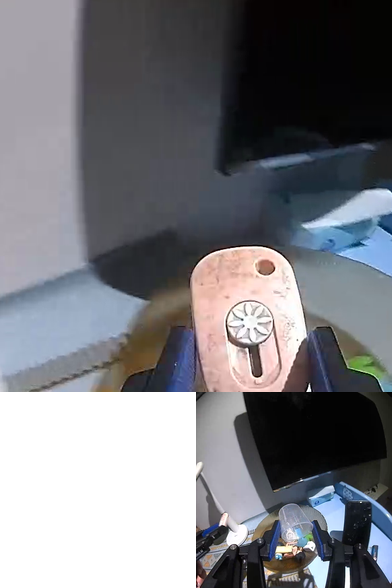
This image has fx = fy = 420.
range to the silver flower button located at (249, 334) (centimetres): 11.3
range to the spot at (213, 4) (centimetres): 36.5
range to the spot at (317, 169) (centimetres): 55.1
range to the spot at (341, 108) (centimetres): 35.8
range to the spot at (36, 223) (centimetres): 37.2
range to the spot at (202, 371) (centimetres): 11.2
